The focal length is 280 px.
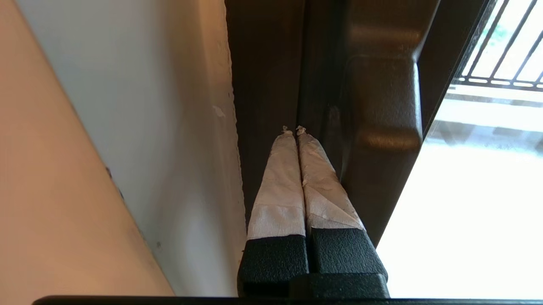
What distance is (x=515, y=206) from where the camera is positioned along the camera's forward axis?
138.6cm

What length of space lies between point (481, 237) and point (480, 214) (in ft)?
0.458

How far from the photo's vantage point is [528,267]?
1168 millimetres

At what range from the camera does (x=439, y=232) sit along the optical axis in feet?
4.229

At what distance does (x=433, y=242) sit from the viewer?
1.254 metres

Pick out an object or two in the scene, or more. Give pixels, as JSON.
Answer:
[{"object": "raised handle", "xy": [381, 101]}]

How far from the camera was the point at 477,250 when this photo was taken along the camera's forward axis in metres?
1.221

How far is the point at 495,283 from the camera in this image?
1122 mm

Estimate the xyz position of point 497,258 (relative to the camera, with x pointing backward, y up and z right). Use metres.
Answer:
(-1.197, -0.449, 0.978)

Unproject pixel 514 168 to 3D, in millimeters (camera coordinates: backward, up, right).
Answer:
(-1564, -75, 1376)

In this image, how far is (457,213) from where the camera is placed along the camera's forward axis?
1.363m

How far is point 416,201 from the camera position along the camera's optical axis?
1.425m
